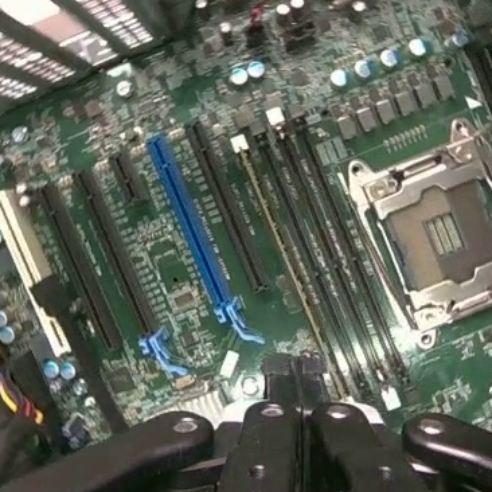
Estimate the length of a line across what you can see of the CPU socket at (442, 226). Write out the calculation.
Real span ≈ 8.3 cm
Edges: (415, 159), (476, 310)
Span in pixels = √((476 - 415)² + (310 - 159)²) = 163 px
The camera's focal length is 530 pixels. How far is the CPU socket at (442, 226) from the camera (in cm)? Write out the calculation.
Depth = focal length · real span / span in pixels = 530 · 8.3 / 163 = 27.0 cm
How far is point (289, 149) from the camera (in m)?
0.264
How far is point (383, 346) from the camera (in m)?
0.271
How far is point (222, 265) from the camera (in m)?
0.273
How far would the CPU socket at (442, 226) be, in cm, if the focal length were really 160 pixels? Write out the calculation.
Depth = focal length · real span / span in pixels = 160 · 8.3 / 163 = 8.1 cm
